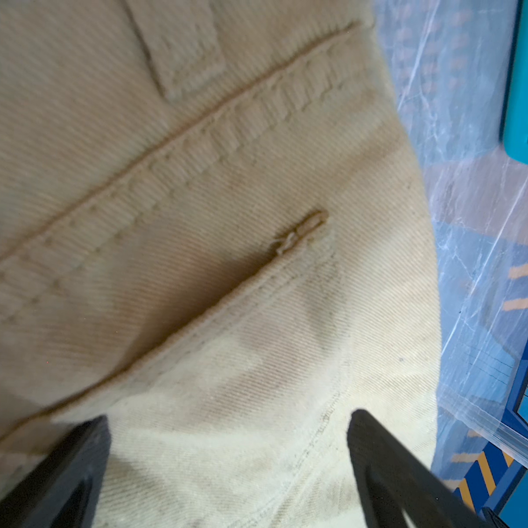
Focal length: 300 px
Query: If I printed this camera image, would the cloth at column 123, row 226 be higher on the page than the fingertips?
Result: yes
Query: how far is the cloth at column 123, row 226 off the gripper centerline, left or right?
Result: left: 0.027 m
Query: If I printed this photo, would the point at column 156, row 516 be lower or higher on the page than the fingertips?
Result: lower
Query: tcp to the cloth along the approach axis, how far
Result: around 0.008 m
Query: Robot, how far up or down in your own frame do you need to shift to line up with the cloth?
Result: up: 0.061 m
